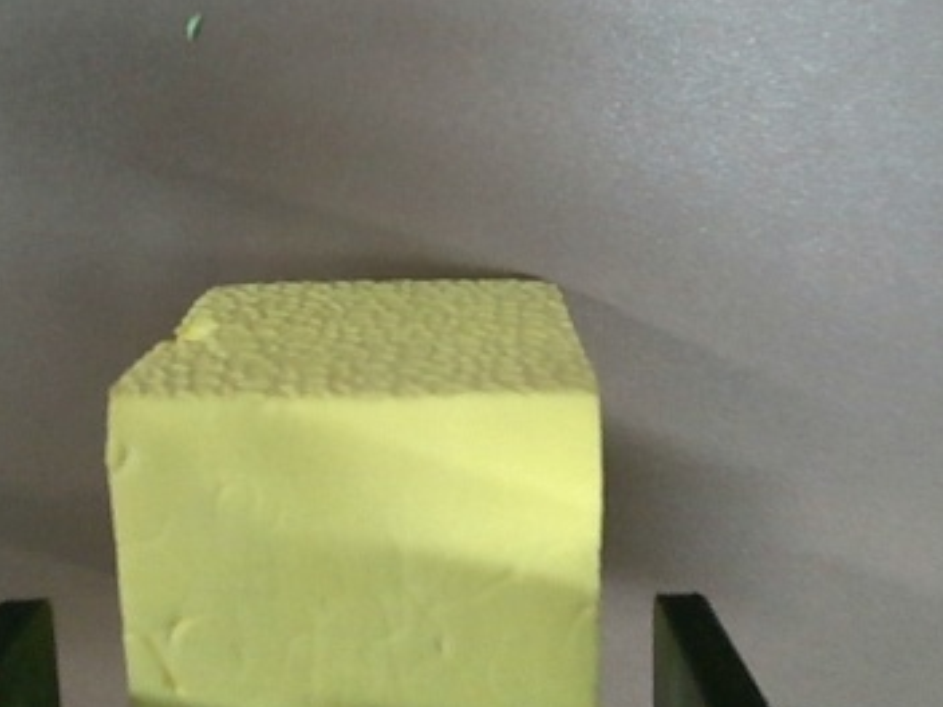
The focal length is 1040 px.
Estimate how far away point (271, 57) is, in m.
0.17
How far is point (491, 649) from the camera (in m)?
0.12
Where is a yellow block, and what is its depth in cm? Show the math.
Position in the image: (360, 563)
Edge pixels: (116, 566), (598, 566)
Apparent size = 598 - 116 = 482 px
Physical size ≈ 5.7 cm
Distance from the camera = focal length · physical size / apparent size = 1040 · 5.7 / 482 = 12.3 cm
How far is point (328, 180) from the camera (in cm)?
17.1
